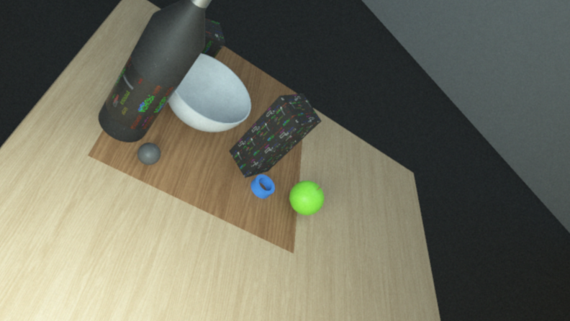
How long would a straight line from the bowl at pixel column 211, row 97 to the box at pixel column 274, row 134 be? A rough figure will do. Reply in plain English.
Going straight from the bowl at pixel column 211, row 97 to the box at pixel column 274, row 134 covers 21 centimetres.
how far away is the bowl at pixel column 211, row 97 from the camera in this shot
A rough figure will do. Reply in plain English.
Looking through the camera, the bowl at pixel column 211, row 97 is about 96 centimetres away.
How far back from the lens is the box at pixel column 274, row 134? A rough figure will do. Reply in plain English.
The camera sees the box at pixel column 274, row 134 at a depth of 83 centimetres.
